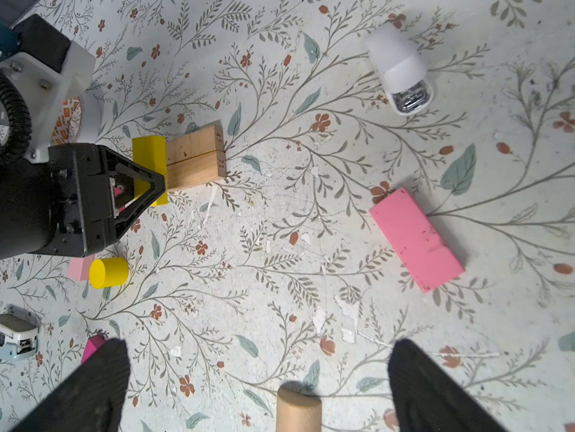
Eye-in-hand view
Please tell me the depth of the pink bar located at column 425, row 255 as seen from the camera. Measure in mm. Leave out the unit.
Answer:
200
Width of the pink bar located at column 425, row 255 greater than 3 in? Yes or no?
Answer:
no
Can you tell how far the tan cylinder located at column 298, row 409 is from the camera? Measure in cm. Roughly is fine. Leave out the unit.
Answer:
23
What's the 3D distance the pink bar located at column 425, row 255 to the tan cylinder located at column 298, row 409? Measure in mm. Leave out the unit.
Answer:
140
